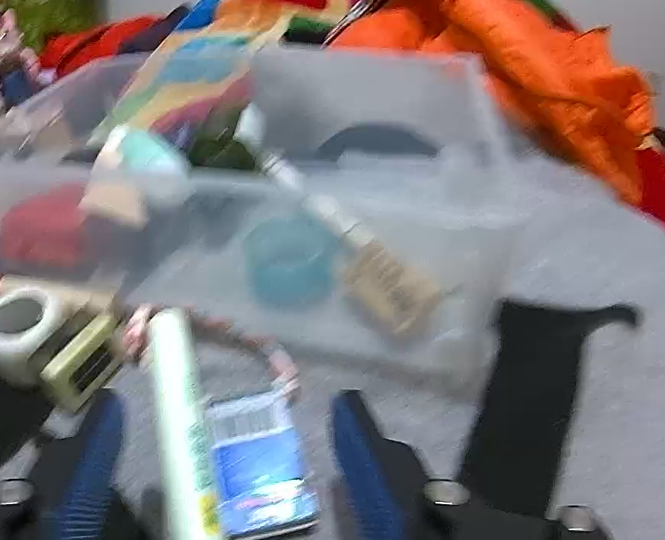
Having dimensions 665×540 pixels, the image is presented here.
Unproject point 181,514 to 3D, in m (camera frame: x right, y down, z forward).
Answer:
(-0.040, 0.070, 0.117)

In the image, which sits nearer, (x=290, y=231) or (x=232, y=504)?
(x=232, y=504)

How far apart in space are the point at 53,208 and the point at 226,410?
0.106m

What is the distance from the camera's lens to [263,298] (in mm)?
173

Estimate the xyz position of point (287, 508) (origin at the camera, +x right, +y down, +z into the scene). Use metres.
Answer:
(-0.011, 0.071, 0.128)

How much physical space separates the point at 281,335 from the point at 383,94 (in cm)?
16.1

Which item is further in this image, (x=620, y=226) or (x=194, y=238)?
(x=620, y=226)

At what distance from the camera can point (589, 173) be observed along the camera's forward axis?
376 millimetres

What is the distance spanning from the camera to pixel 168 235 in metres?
0.160

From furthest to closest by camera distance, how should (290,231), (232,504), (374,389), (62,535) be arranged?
(374,389)
(290,231)
(232,504)
(62,535)

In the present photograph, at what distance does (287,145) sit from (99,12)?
189.4 cm

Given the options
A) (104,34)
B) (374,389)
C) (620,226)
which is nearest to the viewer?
(374,389)

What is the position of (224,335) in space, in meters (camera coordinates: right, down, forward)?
(-0.043, 0.027, 0.186)

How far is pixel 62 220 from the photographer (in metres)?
0.166

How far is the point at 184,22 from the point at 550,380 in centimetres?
78.4

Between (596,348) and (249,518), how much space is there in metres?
0.153

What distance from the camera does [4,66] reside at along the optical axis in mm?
885

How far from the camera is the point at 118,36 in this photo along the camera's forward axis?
101.7 cm

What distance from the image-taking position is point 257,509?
0.127 meters

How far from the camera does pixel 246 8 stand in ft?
2.265

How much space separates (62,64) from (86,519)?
128.4 centimetres

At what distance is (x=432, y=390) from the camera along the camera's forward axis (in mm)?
172

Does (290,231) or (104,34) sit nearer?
(290,231)
